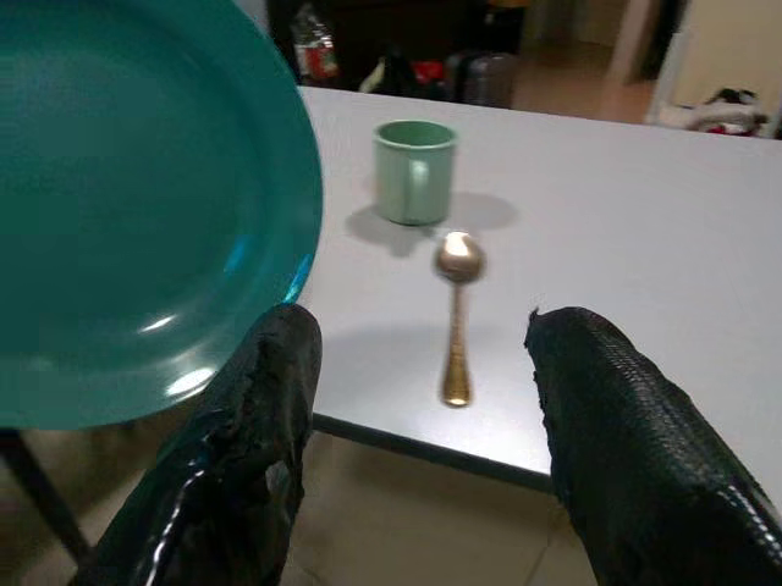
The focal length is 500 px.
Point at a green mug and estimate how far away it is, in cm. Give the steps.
Pixel: (417, 171)
Endpoints: (375, 173), (452, 173)
Span in the image = 452 - 375 = 77 px
Physical span ≈ 7.3 cm
Distance from the camera = focal length · physical span / span in the image = 500 · 7.3 / 77 = 47.4 cm
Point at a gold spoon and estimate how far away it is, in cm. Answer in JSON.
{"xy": [456, 325], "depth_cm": 35.5}
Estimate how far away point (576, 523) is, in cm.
7.7
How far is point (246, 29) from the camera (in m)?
0.214
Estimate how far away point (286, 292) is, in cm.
25.9
